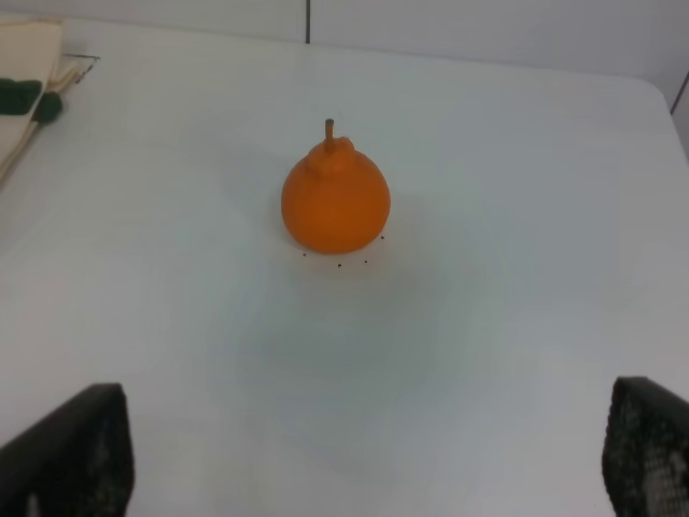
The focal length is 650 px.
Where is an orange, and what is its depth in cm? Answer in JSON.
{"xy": [335, 201], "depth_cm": 42.6}
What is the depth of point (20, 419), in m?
0.384
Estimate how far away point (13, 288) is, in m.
0.445
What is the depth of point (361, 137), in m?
0.565
